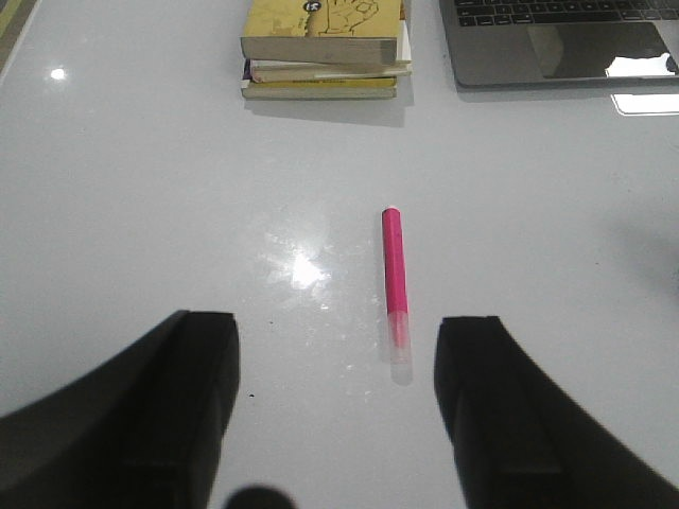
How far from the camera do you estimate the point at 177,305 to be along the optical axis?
39.9 centimetres

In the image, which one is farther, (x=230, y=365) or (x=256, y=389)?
(x=256, y=389)

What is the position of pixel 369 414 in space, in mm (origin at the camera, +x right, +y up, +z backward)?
(20, -123, -352)

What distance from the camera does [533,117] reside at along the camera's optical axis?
50.3 centimetres

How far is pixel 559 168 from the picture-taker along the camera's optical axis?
467mm

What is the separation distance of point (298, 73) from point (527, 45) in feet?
0.799

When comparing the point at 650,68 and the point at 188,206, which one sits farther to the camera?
the point at 650,68

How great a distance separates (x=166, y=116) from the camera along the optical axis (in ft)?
1.687

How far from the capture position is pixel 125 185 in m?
0.466

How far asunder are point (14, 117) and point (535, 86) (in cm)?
51.6

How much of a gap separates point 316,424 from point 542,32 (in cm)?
46.2

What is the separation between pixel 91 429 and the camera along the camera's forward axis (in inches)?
2.83

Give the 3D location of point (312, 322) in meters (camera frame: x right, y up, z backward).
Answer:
(-0.021, -0.069, -0.390)

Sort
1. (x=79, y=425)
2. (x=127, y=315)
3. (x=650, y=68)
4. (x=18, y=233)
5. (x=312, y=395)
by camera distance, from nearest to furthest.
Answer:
(x=79, y=425)
(x=312, y=395)
(x=127, y=315)
(x=18, y=233)
(x=650, y=68)

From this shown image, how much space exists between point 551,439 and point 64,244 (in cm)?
44.0

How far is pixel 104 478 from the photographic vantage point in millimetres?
75

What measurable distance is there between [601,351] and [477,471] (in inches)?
13.25

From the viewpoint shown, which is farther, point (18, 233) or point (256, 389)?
point (18, 233)

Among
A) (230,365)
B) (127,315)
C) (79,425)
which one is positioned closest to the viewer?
(79,425)

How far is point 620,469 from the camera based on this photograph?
0.232 feet

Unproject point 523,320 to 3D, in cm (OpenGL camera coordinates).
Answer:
(13.6, -6.7, -38.7)

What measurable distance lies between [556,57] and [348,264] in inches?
12.52

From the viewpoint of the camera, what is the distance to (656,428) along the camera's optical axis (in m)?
0.344
